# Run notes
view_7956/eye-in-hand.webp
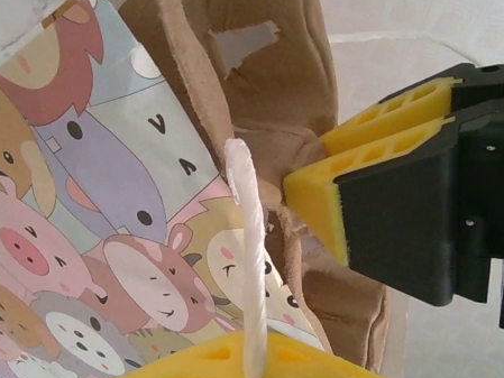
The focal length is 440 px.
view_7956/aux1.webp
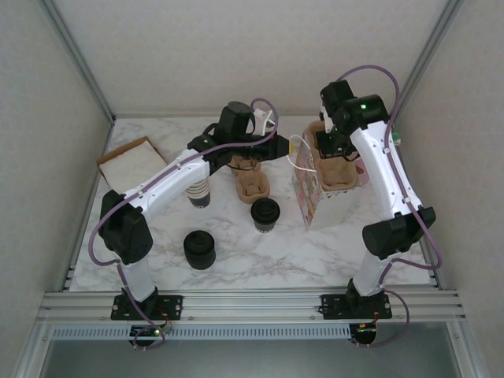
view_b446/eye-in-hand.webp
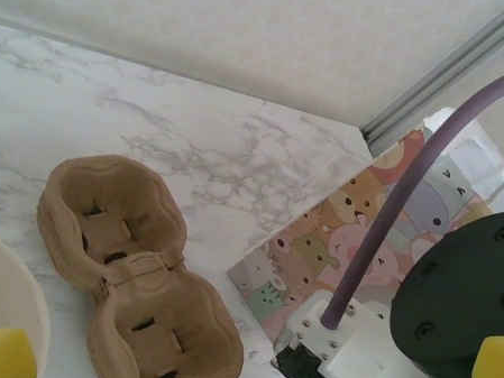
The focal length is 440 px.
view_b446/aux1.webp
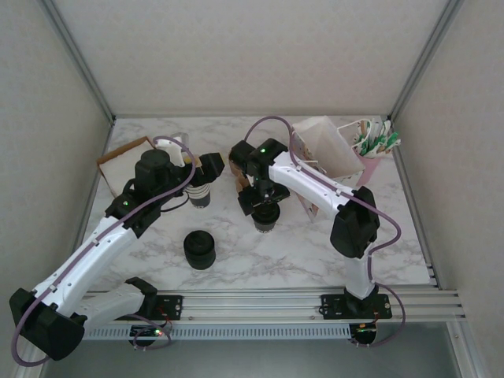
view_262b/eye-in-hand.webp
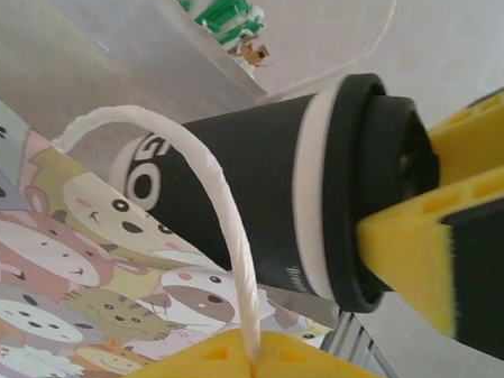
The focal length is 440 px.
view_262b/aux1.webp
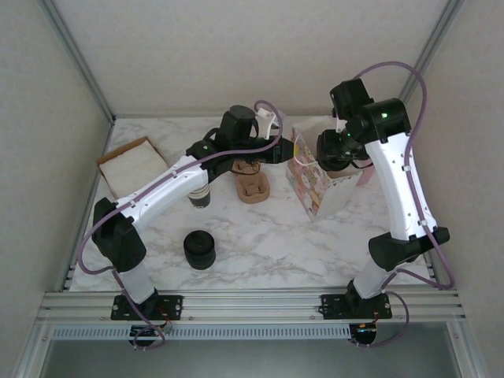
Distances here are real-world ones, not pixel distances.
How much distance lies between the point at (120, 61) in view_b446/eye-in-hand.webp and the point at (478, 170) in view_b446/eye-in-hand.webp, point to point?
436 mm.
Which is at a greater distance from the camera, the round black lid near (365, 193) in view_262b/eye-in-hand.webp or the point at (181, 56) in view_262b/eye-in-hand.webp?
The point at (181, 56) in view_262b/eye-in-hand.webp.
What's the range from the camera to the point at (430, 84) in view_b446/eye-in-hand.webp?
836 mm.
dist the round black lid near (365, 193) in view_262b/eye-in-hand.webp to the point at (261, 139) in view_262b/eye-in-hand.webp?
40 mm.
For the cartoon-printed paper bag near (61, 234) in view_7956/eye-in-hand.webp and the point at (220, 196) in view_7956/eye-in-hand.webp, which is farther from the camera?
The cartoon-printed paper bag near (61, 234) in view_7956/eye-in-hand.webp.
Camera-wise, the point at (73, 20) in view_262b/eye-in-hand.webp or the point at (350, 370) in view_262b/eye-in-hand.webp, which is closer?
The point at (350, 370) in view_262b/eye-in-hand.webp.
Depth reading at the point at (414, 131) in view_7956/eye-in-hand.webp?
139 mm.
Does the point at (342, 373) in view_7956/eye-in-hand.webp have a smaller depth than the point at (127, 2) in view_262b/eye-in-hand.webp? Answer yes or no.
Yes.
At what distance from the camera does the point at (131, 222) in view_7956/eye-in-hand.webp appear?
160 mm.
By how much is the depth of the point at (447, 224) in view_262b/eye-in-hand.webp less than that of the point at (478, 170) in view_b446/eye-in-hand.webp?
300 mm.
